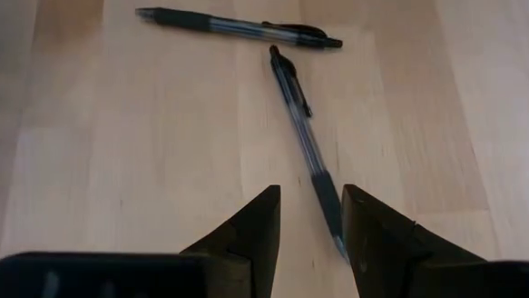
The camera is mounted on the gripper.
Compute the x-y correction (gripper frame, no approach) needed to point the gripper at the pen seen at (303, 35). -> 0.1 inches to the right, 2.3 inches up
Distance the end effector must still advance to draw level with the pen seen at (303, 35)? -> 4.4 inches
